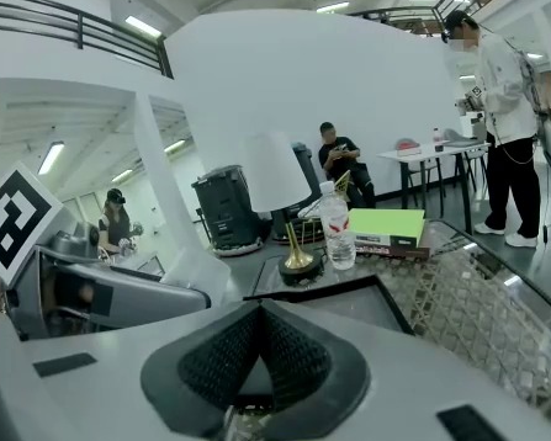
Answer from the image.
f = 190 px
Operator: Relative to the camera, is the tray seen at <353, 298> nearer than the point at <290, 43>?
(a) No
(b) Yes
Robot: b
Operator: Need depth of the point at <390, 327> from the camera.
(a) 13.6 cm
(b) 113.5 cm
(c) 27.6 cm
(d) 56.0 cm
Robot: c
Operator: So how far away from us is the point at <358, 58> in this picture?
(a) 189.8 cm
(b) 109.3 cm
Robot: a
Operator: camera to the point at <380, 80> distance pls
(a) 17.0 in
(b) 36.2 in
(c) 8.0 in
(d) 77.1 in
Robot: d
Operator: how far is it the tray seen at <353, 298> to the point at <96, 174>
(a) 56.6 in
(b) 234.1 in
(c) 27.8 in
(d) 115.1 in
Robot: b
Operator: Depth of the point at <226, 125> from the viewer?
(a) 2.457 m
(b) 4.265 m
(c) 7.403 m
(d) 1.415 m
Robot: a
